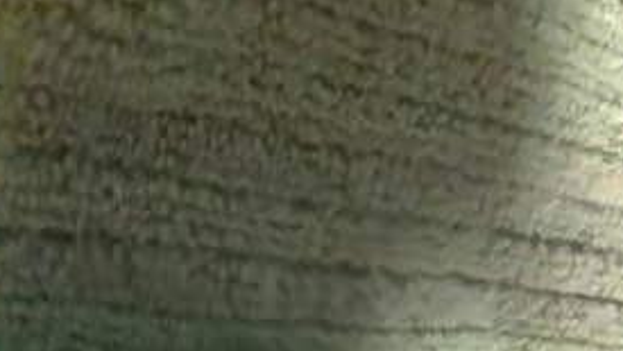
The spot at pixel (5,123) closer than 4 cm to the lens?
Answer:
no
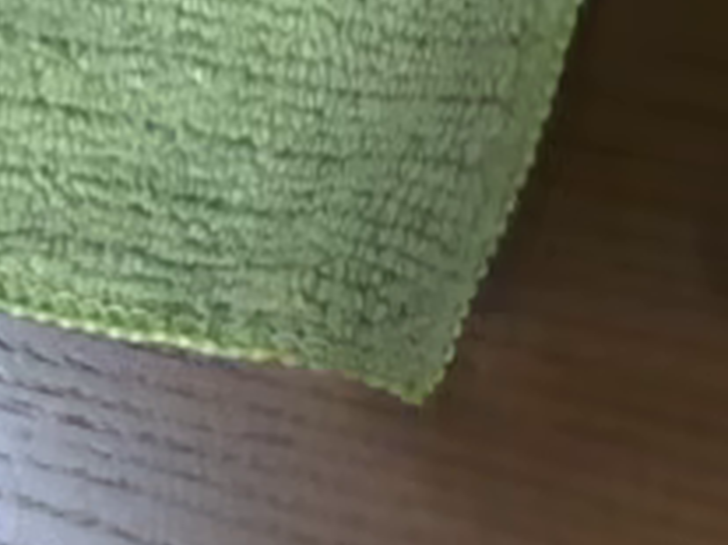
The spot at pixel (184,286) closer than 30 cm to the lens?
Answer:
yes
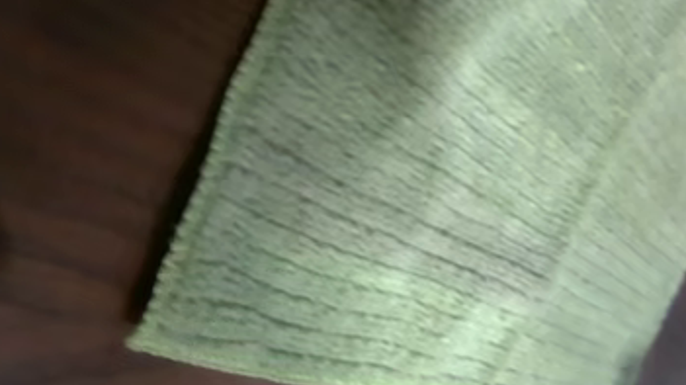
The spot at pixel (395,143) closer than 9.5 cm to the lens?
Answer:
no
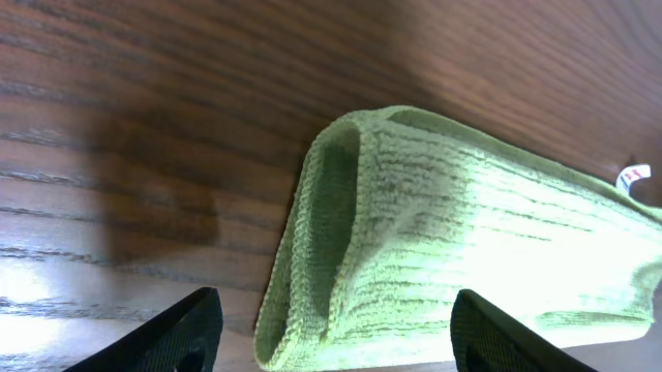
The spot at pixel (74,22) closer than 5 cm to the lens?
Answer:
no
